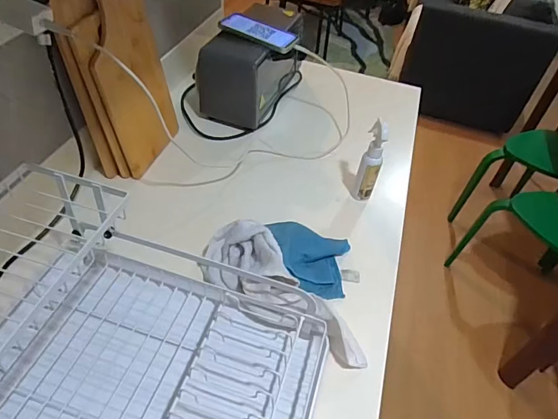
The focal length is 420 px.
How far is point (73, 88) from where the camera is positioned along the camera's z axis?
642 millimetres

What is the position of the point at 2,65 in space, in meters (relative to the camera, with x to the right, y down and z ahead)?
(-0.361, -0.188, 0.547)

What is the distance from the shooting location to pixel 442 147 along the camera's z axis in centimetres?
238.7

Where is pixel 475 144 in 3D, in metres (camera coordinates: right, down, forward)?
(1.131, -0.373, 2.413)

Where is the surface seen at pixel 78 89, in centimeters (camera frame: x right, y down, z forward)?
(-31.0, -18.5, 64.7)

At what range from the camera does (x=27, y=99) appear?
0.599m

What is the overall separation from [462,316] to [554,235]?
45.5 cm

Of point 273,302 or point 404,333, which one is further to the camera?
point 404,333

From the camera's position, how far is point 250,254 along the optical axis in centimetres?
61.7

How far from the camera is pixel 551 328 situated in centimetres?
138.1

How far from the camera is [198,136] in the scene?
2.867 ft

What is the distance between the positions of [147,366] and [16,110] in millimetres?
397

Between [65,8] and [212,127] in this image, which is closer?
[65,8]

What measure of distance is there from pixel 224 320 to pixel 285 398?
0.125 m

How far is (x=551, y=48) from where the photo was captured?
2.172m

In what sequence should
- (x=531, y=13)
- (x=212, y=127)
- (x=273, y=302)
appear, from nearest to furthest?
(x=273, y=302)
(x=212, y=127)
(x=531, y=13)

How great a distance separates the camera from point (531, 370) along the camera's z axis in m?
1.411

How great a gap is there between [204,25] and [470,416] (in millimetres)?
1414

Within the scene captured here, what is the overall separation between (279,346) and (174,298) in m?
0.167

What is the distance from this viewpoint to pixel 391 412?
1.315 m

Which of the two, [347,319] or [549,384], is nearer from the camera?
[347,319]

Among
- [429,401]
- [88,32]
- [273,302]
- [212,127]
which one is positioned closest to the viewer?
[273,302]

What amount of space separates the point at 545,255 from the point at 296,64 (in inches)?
54.66
